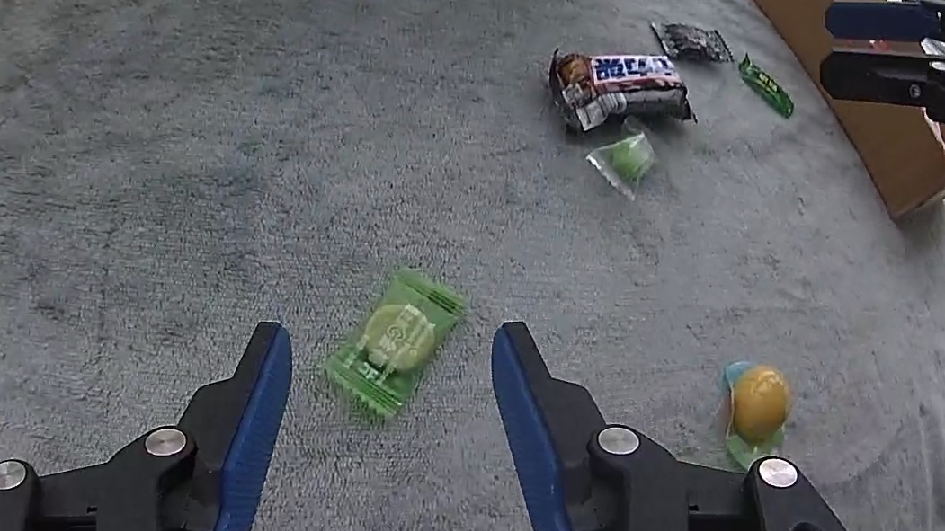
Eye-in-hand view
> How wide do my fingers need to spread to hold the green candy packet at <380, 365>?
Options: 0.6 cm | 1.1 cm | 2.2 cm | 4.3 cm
2.2 cm
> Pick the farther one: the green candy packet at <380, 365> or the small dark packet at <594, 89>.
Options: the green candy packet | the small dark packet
the small dark packet
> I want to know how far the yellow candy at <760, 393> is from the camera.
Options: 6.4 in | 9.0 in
6.4 in
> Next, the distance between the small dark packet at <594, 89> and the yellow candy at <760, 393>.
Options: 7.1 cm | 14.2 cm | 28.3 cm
14.2 cm
